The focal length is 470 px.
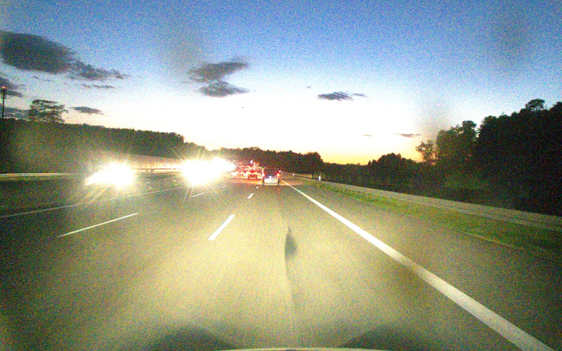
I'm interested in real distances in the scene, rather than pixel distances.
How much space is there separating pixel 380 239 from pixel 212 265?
4.84m

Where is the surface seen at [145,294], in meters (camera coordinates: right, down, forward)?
(-1.76, 1.45, 5.93)

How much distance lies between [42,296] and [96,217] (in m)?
10.2

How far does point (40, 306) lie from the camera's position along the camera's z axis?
532 cm

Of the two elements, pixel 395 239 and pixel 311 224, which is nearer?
pixel 395 239

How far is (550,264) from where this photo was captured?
28.0ft

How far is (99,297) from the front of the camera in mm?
5761

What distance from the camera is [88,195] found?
25.0m

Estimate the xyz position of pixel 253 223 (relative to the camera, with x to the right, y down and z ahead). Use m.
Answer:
(-0.98, 1.49, 14.43)

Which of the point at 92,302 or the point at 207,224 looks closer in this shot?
the point at 92,302

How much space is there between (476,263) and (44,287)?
698 centimetres

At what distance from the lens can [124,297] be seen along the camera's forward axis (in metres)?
5.80

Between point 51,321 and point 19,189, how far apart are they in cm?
1572

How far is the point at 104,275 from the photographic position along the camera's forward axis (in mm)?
6917

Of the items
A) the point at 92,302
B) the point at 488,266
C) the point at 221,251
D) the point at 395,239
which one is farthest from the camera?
the point at 395,239

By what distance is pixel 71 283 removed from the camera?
6429mm

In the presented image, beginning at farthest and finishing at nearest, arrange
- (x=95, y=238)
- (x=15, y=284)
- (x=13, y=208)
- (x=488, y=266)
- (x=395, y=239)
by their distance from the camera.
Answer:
(x=13, y=208) > (x=395, y=239) > (x=95, y=238) > (x=488, y=266) > (x=15, y=284)

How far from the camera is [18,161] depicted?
62.6 m

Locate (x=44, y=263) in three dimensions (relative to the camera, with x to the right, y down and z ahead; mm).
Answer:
(-3977, 1425, 7788)

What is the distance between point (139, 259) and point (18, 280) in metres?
2.09

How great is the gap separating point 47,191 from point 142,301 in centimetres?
1754

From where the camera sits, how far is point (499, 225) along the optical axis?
14.0 meters
